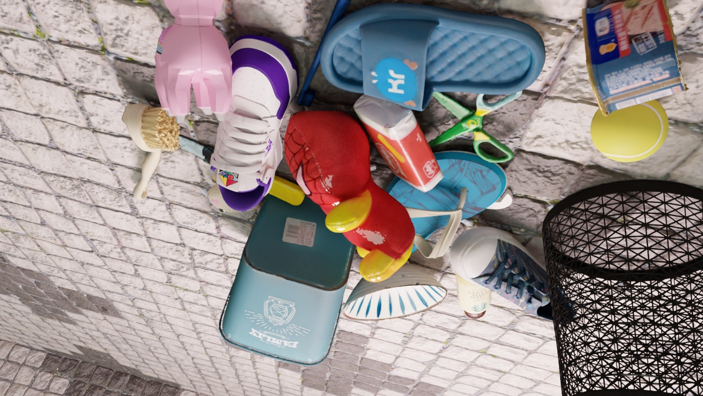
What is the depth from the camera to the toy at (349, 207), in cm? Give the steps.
Opposite edges: (304, 110), (391, 275)
Real span across the line of sight ≈ 22.1 cm
Apparent span = √((391 − 304)² + (275 − 110)²) = 187 px
Focal length ≈ 500 px
Depth = focal length × real span / apparent span = 500 × 22.1 / 187 = 59.1 cm
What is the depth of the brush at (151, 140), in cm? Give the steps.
Opposite edges: (131, 103), (145, 197)
Real span across the line of sight ≈ 14.1 cm
Apparent span = √((145 − 131)² + (197 − 103)²) = 95 px
Depth = focal length × real span / apparent span = 500 × 14.1 / 95 = 74.2 cm
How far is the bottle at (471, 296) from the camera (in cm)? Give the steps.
Opposite edges: (456, 274), (481, 316)
Real span across the line of sight ≈ 8.0 cm
Apparent span = √((481 − 456)² + (316 − 274)²) = 49 px
Depth = focal length × real span / apparent span = 500 × 8.0 / 49 = 81.6 cm
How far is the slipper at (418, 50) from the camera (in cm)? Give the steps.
Opposite edges: (323, 38), (540, 72)
Real span across the line of sight ≈ 20.8 cm
Apparent span = √((540 − 323)² + (72 − 38)²) = 220 px
Depth = focal length × real span / apparent span = 500 × 20.8 / 220 = 47.3 cm
